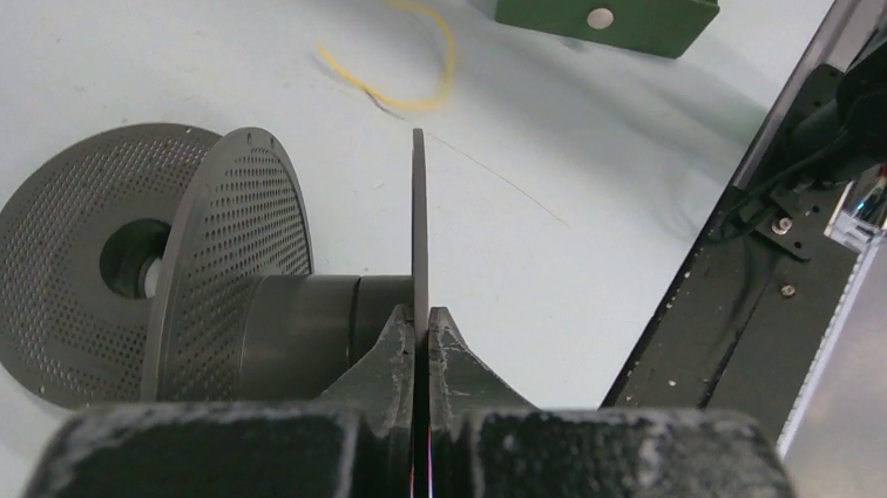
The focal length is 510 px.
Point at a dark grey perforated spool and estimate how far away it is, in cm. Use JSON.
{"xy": [66, 326], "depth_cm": 31.0}
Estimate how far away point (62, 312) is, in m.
0.312
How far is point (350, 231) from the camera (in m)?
0.410
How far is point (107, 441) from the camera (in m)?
0.033
